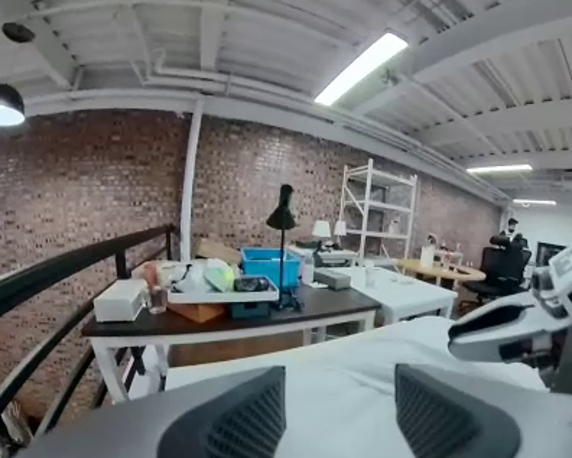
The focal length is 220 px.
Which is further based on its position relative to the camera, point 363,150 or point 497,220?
point 497,220

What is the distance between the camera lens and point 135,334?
0.630m

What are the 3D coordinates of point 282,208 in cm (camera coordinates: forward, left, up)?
(90.6, 1.5, 8.3)

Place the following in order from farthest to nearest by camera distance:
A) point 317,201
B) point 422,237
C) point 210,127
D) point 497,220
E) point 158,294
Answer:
point 497,220 > point 422,237 > point 317,201 > point 210,127 > point 158,294

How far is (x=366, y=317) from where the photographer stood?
904 millimetres

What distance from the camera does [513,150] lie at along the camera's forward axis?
9.006ft

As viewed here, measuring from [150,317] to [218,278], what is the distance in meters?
0.303

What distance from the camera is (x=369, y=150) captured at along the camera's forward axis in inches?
133.33

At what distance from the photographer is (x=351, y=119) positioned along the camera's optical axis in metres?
2.845

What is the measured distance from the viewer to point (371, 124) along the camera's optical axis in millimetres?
2856

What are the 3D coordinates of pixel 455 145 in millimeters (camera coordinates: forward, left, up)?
(3402, -3189, 1776)

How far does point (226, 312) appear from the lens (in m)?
0.783

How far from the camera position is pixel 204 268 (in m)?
0.772

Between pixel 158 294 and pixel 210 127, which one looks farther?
pixel 210 127

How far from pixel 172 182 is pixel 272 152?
4.332 ft

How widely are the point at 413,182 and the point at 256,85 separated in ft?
8.211

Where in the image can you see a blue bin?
[259,270]

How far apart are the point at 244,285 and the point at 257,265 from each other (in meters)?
0.302
